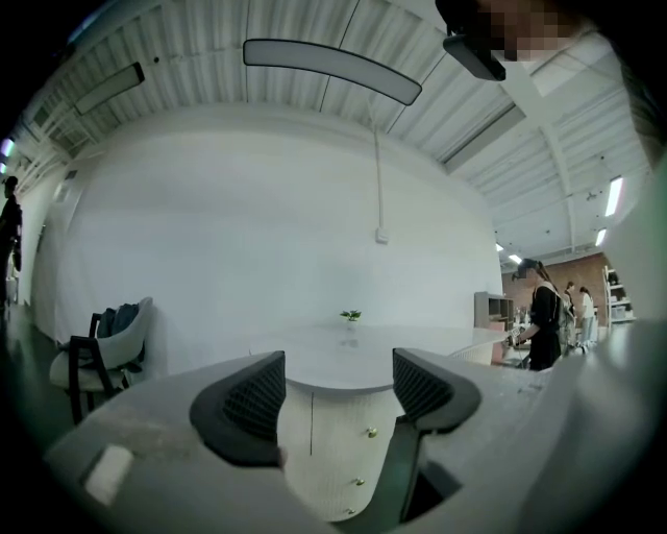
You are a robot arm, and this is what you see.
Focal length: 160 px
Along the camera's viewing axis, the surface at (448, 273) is 113 centimeters out.
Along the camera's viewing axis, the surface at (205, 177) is 70 centimeters out.
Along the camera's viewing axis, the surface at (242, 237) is 72 centimeters out.
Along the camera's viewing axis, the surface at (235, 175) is 75 centimeters out.
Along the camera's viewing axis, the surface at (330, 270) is 84 centimeters out.
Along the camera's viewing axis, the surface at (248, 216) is 75 centimeters out.
